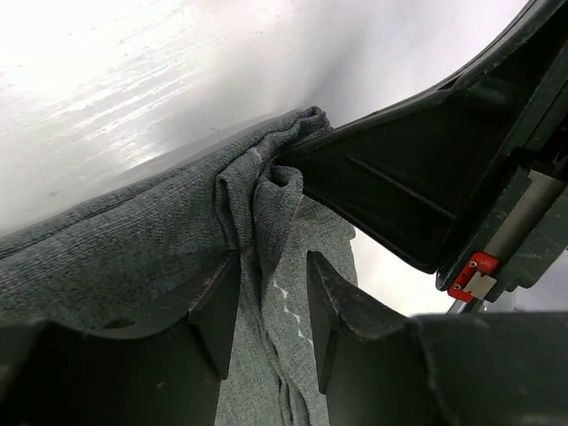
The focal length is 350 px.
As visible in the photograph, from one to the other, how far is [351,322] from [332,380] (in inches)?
0.73

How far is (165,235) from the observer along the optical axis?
0.438ft

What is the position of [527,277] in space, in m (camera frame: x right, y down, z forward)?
(0.073, 0.018, 0.103)

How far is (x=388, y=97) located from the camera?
0.22 metres

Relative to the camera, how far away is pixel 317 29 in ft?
0.53

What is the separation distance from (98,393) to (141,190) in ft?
0.30

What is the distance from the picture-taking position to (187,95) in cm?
13.0

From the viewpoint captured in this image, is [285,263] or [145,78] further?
[285,263]

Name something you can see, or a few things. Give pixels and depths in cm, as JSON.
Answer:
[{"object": "napkin", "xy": [265, 222], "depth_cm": 15.0}]

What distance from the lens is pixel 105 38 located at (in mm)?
106

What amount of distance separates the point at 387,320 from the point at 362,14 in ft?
0.55

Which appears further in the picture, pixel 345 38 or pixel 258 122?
pixel 345 38

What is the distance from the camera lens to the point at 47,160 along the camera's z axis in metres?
0.11

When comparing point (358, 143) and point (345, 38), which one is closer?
point (358, 143)

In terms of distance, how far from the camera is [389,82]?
0.702 feet

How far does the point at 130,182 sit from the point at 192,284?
1.93 inches

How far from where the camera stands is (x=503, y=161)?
0.10 meters

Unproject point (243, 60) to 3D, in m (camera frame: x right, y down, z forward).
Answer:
(-0.018, -0.064, 0.142)
